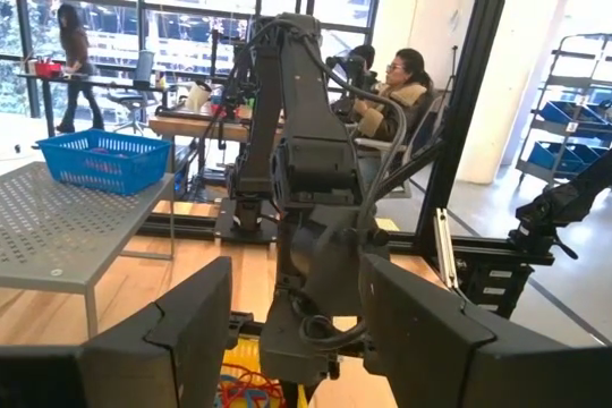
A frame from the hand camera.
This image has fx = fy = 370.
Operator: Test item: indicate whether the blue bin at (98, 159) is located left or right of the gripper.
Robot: Left
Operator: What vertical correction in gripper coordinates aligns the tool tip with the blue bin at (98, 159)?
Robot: 46 mm down
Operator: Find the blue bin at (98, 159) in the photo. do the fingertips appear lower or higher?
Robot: Lower
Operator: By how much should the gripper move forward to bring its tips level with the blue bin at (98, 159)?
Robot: 363 mm
